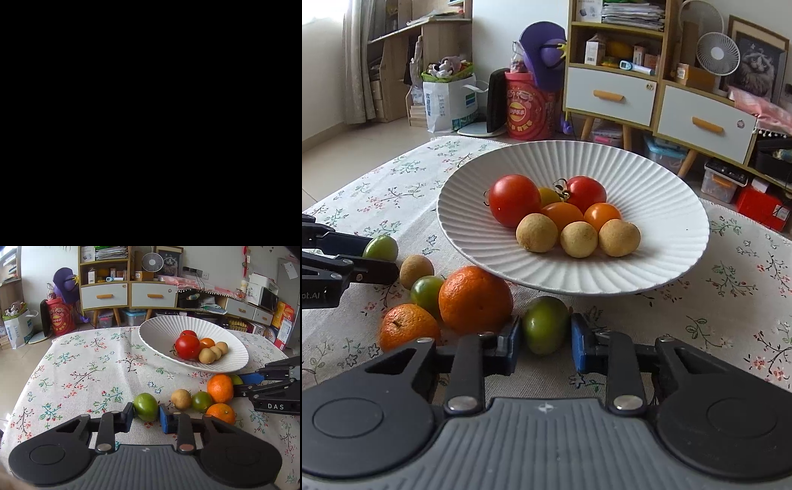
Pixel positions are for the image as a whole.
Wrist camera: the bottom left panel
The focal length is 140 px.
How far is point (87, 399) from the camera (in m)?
0.170
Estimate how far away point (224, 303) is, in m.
1.050
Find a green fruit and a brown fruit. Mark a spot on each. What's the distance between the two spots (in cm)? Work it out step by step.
Green fruit: at (146, 409), depth ≈ 13.8 cm
Brown fruit: at (180, 399), depth ≈ 15.5 cm
Difference across the image ≈ 4.0 cm
Depth difference = 15.5 - 13.8 = 1.7 cm
Straight-line distance = √(difference across the image² + depth difference²) = √(4.0² + 1.7²) = 4.3 cm
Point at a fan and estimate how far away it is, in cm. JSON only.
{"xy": [150, 263], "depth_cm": 86.5}
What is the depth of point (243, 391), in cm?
14.7
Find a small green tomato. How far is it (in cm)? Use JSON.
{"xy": [201, 400], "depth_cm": 15.3}
